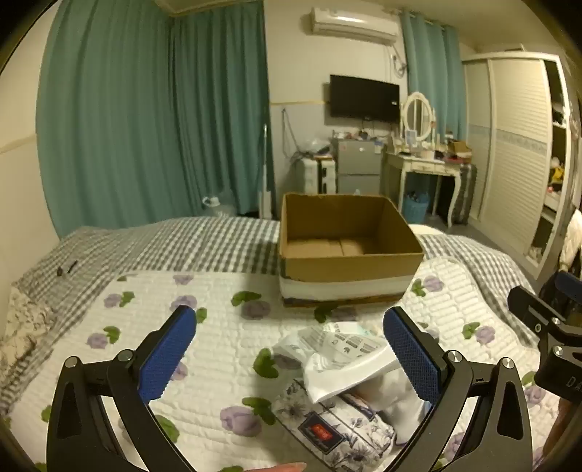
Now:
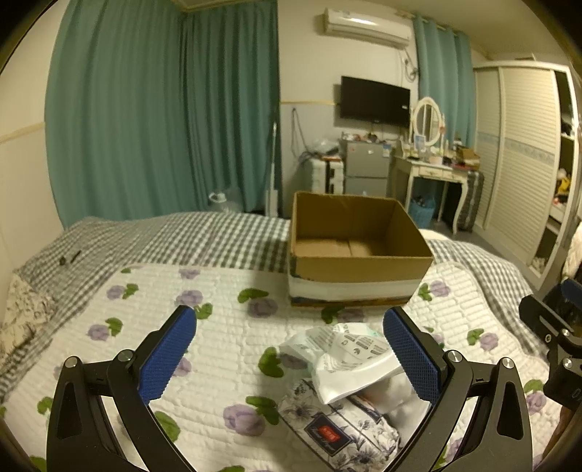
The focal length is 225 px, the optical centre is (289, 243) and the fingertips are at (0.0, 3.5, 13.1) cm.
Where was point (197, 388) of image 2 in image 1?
[194, 391]
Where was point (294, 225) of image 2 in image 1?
[284, 227]
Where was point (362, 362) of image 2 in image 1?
[351, 360]
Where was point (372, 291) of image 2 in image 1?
[364, 289]
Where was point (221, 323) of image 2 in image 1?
[216, 326]
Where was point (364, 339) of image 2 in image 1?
[354, 338]
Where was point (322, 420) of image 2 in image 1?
[314, 419]
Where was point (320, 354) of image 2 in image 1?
[310, 354]
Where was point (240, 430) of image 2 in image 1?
[237, 431]
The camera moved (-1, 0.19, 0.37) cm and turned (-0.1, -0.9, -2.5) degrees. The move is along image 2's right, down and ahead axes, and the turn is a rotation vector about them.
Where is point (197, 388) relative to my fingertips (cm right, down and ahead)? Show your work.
In image 1: (194, 391)
Lens distortion: too large to triangulate
Depth by eye ≈ 21.1 cm
Right of the camera ≈ -11.0 cm
Down from the camera ≈ 17.3 cm
From the fingertips = (right, down, depth) − fingertips = (-11.0, 17.3, 21.1) − (0.0, 3.5, 13.1) = (-11.0, 13.8, 8.0) cm
Would the fingertips close on that exact spot? no
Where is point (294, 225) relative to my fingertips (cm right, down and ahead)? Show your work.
In image 1: (284, 227)
Lens distortion: small
Corrected for the turn = (284, 227) rotated by (0.1, 0.9, 2.5) degrees = (288, 226)
Parallax in x = 288 − 294 = -6 px, too small to triangulate
Depth by eye ≈ 33.6 cm
Right of the camera = (x − centre x) × depth ÷ focal length = (294 − 289) × 33.6 ÷ 225 = 0.7 cm
Down from the camera = (y − centre y) × depth ÷ focal length = (225 − 243) × 33.6 ÷ 225 = -2.7 cm
From the fingertips = (right, down, depth) − fingertips = (0.7, -2.7, 33.6) − (0.0, 3.5, 13.1) = (0.7, -6.2, 20.5) cm
Would the fingertips close on that exact spot? no
